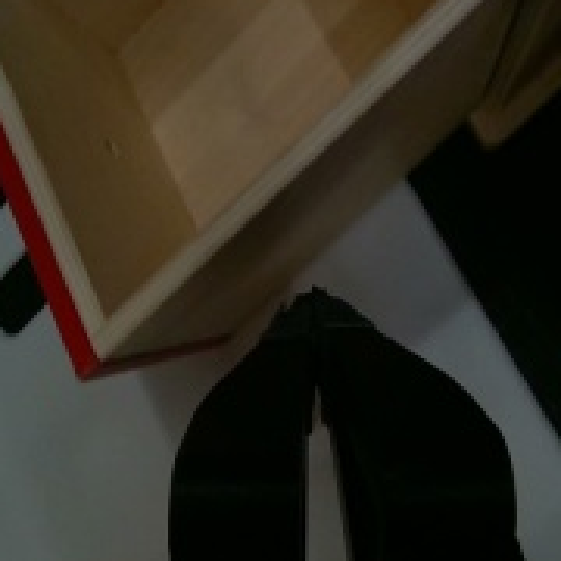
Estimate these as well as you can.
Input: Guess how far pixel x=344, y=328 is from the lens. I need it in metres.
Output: It's about 0.114 m away.
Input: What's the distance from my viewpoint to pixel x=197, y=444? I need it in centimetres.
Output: Looks like 7.8 cm.
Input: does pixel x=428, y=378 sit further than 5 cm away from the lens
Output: yes
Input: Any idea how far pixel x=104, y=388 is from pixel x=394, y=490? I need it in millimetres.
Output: About 183 mm apart.
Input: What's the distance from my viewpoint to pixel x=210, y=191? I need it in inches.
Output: Looks like 8.4 in.
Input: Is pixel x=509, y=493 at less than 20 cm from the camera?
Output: yes
